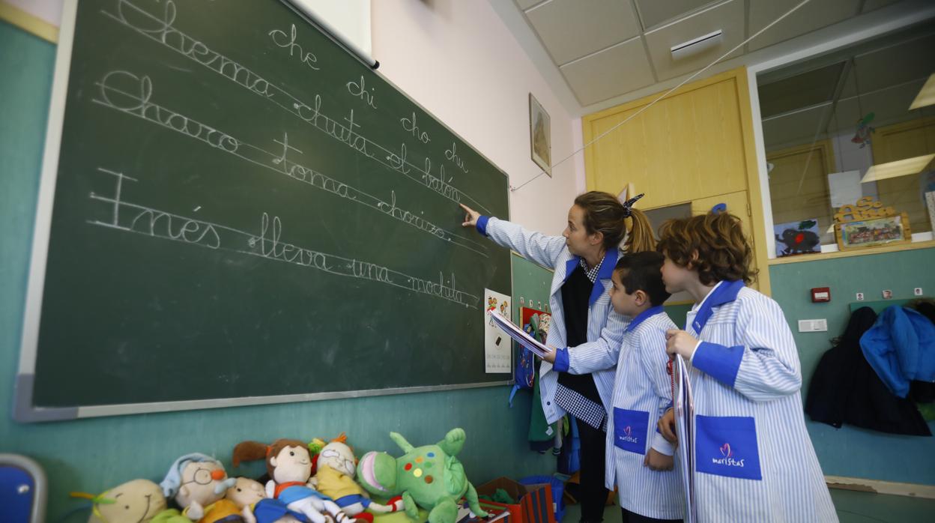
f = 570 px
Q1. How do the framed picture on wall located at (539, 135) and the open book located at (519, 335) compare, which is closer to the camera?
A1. The open book

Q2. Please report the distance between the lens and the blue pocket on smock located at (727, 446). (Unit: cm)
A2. 150.9cm

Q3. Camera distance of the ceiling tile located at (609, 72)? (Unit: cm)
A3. 378.8cm

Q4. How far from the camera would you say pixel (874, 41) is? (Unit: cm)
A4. 345.6cm

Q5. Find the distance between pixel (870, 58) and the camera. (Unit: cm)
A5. 353.0cm

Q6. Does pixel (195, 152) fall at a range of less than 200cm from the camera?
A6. Yes

